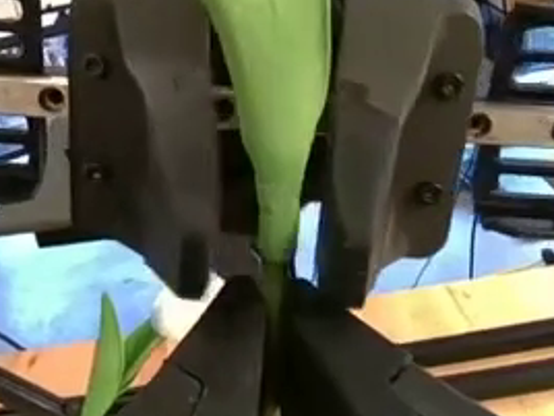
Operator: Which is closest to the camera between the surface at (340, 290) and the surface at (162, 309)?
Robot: The surface at (340, 290)
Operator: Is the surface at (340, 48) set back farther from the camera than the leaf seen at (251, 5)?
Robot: Yes
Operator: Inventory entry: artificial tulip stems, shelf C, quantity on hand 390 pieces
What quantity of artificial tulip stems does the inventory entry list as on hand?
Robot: The entry lists 390 pieces on hand.
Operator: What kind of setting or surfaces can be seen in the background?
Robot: The background shows light wooden surfaces, a pale blue area and some dark equipment with cables.
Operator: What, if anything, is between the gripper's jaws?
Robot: A smooth green leaf or stem, narrowing toward the bottom, is between the dark jaws.
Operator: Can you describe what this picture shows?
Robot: A close-up view shows dark mechanical gripper parts around a green leaf or stem, with more green leaves and something white at the lower left and wood and equipment behind.
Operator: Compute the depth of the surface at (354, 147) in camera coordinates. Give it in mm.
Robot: Around 102 millimeters
